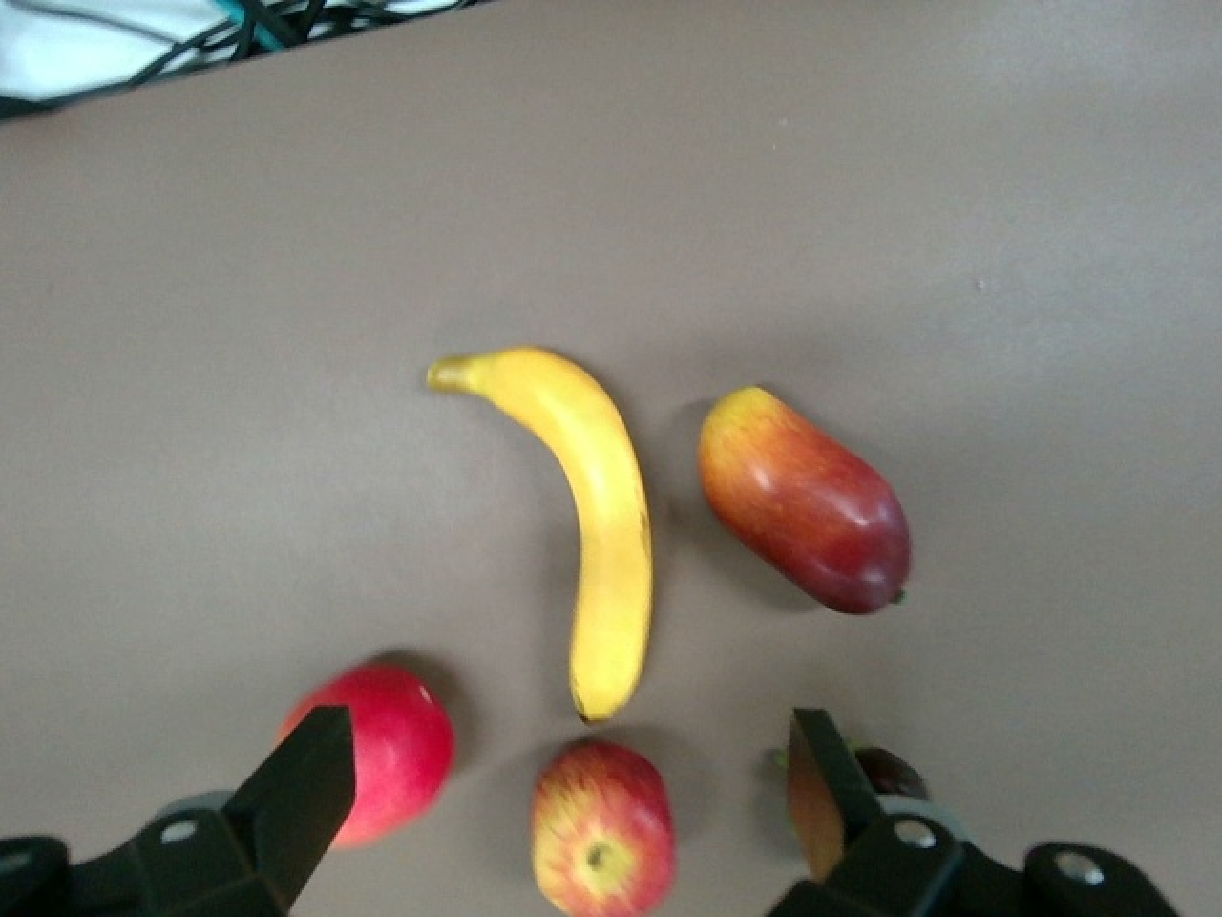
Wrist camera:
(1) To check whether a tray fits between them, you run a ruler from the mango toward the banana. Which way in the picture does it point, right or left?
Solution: left
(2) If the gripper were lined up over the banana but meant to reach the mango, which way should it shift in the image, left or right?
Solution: right
